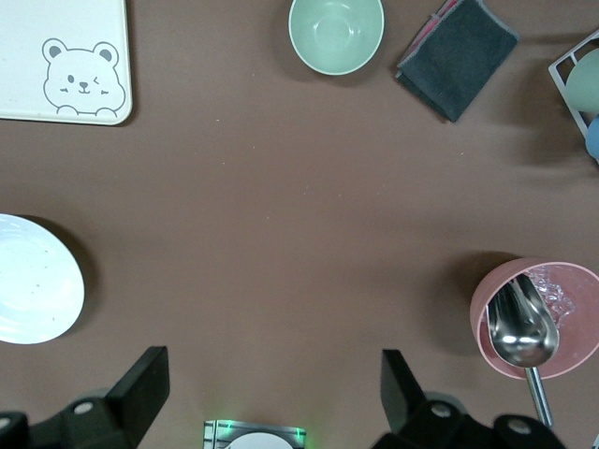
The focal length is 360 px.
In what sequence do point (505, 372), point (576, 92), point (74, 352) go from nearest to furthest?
point (576, 92), point (505, 372), point (74, 352)

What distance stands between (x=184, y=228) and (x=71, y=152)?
0.663ft

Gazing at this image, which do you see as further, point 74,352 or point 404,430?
point 74,352

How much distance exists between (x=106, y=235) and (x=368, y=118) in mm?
453

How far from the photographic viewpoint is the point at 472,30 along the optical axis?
493mm

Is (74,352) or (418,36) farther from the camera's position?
(74,352)

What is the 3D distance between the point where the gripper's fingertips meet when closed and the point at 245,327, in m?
0.49

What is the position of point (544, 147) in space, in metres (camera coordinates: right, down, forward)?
(0.370, -0.120, 0.549)

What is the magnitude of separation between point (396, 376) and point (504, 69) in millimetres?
546

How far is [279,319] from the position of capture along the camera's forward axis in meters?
0.63

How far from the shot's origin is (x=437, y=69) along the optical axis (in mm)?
503

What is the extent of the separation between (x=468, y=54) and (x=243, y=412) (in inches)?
27.94

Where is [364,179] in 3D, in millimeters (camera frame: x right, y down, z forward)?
(97, -72, 561)

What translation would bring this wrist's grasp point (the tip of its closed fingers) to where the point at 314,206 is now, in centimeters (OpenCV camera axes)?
(3.0, -9.1, 40.9)

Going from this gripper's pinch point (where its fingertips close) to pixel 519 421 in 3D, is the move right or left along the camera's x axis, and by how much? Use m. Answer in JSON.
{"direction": "right", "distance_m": 0.070}

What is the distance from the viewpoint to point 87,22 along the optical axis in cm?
49.5

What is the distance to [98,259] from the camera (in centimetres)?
59.5

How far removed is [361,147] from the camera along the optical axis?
0.55m

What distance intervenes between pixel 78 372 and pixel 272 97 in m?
0.60

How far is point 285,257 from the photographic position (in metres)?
0.60

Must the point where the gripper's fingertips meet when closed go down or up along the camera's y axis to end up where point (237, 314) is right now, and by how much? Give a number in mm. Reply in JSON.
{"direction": "down", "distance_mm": 94}

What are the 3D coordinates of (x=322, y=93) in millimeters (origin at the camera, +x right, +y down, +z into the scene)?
(30, -193, 525)

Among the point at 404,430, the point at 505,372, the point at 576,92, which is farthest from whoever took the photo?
the point at 505,372

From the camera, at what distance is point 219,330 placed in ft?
2.08

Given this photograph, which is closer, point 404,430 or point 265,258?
point 404,430

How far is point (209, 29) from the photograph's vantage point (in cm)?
50.0

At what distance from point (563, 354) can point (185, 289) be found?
2.058 ft
